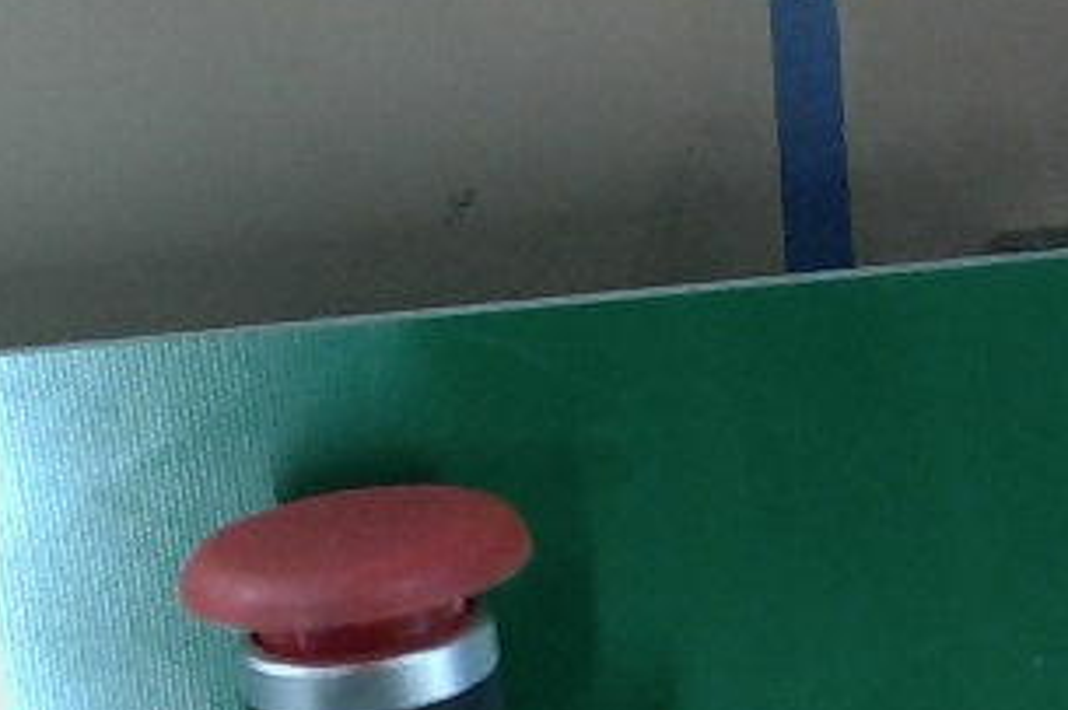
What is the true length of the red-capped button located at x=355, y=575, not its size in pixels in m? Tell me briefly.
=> close to 0.040 m
